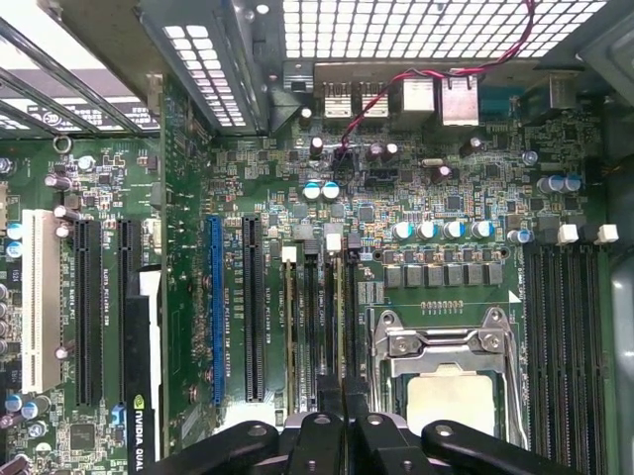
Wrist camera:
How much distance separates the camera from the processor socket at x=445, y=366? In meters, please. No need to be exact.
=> 0.19 m
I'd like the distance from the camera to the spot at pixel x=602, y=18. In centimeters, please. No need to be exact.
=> 14 cm
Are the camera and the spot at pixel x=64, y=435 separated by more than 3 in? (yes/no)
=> yes
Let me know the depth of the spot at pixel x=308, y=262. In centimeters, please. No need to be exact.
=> 19 cm
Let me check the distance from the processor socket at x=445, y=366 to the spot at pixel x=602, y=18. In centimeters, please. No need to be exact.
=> 16 cm
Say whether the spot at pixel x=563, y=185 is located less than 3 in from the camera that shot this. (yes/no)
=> no
